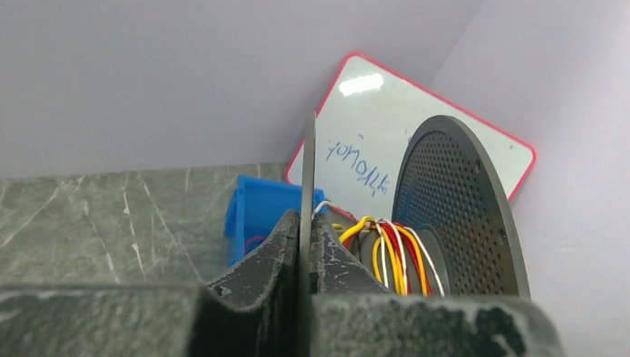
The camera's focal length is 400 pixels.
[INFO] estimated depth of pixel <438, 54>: 88.8 centimetres
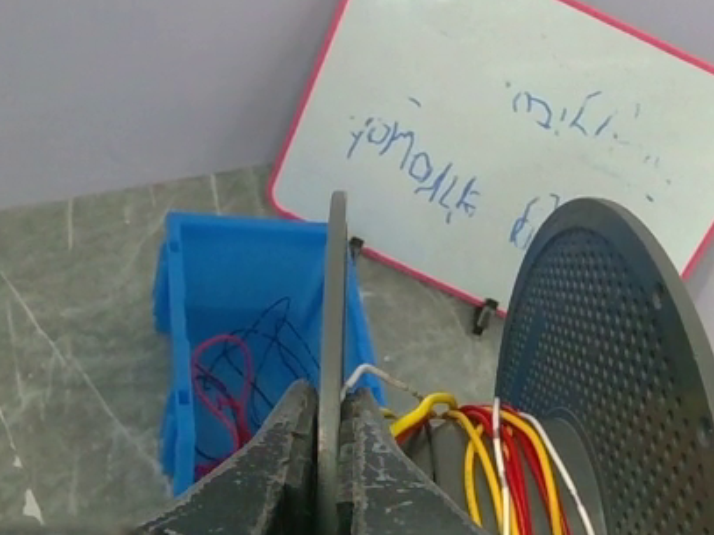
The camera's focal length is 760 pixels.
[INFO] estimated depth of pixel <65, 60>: 63.5 centimetres
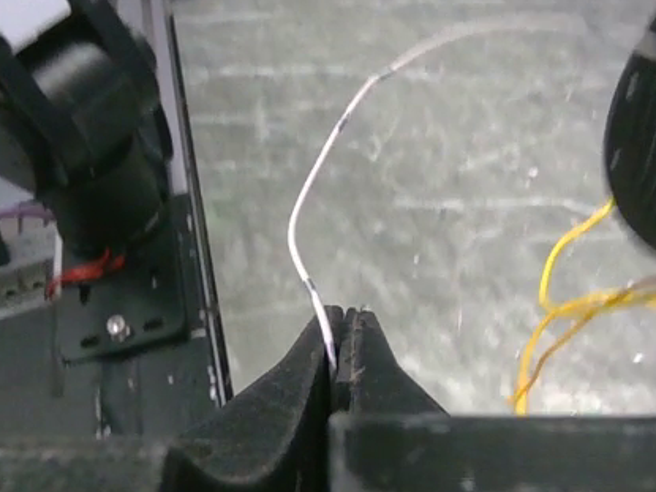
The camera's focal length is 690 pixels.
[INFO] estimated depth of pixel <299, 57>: 55.0 centimetres
